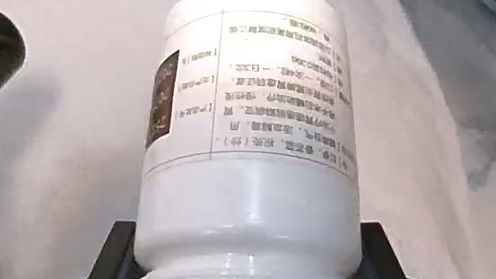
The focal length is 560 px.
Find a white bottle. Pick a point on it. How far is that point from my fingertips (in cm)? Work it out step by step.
Where the fingertips would meet: pixel (252, 245), depth ≈ 12.9 cm
White bottle: pixel (247, 225), depth ≈ 9.2 cm
Forward = object depth - fingertip depth = 9.2 - 12.9 = -3.7 cm
Right of the fingertips ≈ -0.1 cm
Down from the fingertips ≈ -1.4 cm
Straight-line distance = √(forward² + right² + down²) = √((-3.7)² + (-0.1)² + (-1.4)²) = 4.0 cm
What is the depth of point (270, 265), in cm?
9.2
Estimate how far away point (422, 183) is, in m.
0.236
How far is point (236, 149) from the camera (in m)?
0.099
